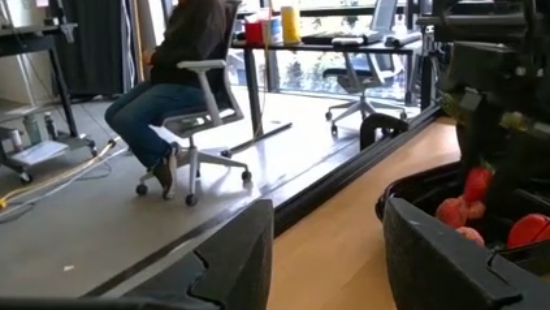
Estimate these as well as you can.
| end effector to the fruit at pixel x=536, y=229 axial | 0.217 m |
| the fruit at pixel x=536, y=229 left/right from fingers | right 0.198 m |
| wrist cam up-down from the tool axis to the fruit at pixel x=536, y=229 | down 0.135 m |
